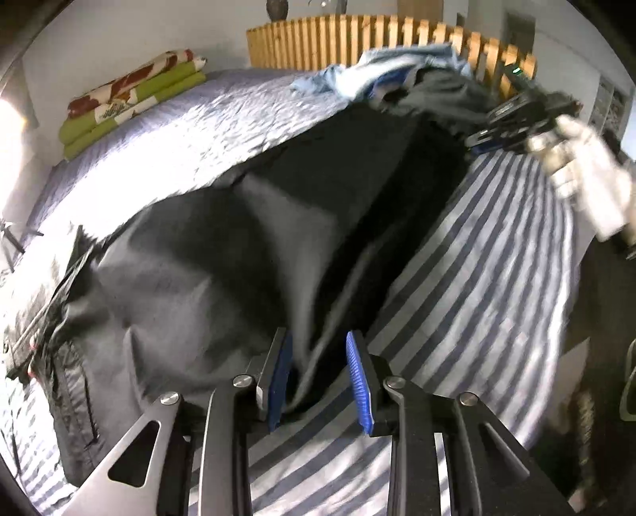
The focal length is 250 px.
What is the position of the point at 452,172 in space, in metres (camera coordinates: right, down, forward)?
(0.190, -0.138, 0.289)

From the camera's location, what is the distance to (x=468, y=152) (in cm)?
32.9

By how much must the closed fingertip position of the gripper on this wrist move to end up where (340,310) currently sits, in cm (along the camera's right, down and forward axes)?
(1.5, -0.4, 4.8)

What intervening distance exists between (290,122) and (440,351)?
43.2 cm

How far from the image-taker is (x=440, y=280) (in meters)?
0.198

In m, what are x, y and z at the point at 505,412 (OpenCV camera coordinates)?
(0.150, 0.117, 0.127)

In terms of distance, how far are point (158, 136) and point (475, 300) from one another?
0.718 m

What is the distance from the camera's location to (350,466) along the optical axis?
124 millimetres

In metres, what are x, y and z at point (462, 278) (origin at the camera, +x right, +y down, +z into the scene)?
(0.133, 0.009, 0.197)

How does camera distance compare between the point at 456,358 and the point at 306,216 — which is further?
the point at 306,216

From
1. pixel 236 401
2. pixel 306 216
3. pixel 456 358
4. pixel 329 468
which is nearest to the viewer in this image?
pixel 236 401

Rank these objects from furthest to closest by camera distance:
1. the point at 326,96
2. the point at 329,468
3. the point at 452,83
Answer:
the point at 326,96 → the point at 452,83 → the point at 329,468

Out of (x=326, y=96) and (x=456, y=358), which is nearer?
(x=456, y=358)

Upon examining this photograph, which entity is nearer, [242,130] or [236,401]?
[236,401]

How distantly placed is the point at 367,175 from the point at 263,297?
6.87 inches

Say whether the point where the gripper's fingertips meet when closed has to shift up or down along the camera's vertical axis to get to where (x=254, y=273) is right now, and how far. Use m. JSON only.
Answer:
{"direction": "up", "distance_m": 0.031}

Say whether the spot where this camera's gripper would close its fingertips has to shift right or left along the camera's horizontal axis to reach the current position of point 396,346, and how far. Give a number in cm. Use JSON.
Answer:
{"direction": "right", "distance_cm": 5.8}

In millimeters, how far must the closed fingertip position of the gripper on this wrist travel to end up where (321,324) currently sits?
47

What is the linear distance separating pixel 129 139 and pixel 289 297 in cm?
79.9

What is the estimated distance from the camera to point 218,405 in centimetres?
6.0

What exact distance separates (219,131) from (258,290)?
1.280 feet

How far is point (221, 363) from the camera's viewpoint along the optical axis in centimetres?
16.0

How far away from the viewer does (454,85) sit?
0.282 meters

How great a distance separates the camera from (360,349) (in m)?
0.097

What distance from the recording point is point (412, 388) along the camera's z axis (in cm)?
7.0

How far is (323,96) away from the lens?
0.481 meters

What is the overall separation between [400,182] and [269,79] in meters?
0.732
